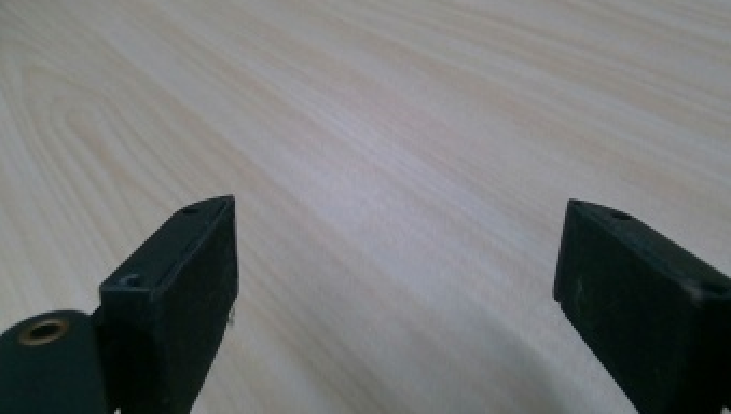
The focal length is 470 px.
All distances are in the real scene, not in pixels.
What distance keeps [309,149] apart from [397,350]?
7.8 cm

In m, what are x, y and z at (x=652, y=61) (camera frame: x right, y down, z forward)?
(0.104, -0.053, 0.171)

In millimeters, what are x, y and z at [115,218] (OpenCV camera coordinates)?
(-88, 4, 161)

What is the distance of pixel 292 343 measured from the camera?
5.06 inches

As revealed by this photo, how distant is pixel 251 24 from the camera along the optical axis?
0.22 m

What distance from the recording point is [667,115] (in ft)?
0.51

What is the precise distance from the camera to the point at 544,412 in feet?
0.37

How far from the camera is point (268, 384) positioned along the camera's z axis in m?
0.12

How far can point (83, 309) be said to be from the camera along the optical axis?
0.14 metres

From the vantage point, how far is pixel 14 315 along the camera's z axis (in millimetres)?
144

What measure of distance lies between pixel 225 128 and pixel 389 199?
7.4 cm

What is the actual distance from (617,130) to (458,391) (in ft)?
0.33

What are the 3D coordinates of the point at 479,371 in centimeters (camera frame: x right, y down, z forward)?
(2.8, 4.1, 11.9)

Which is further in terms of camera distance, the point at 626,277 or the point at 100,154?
the point at 100,154

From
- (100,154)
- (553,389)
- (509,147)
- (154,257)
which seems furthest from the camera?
(100,154)

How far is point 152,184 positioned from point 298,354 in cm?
8.7

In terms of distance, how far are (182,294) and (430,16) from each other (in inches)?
6.86

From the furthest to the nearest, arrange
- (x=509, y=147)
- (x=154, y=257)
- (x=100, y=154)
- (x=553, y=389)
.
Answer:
1. (x=100, y=154)
2. (x=509, y=147)
3. (x=553, y=389)
4. (x=154, y=257)

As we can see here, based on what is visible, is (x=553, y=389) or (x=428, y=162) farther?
(x=428, y=162)

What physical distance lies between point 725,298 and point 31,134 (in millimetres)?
234

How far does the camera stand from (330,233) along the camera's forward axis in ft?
0.48

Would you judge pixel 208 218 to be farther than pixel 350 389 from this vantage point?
No

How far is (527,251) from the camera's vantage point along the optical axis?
0.14m
